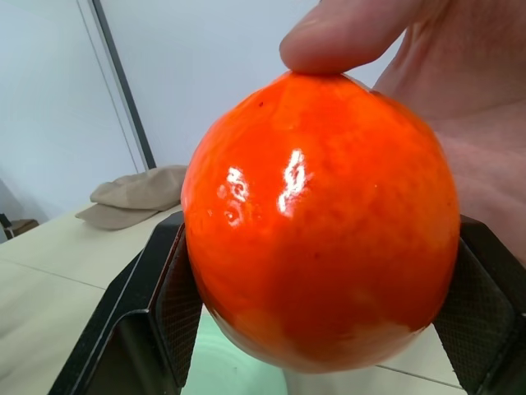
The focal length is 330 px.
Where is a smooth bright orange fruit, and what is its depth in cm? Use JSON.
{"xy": [322, 218], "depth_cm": 5.4}
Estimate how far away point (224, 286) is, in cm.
6.2
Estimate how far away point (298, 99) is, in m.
0.063
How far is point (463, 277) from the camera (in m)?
0.067
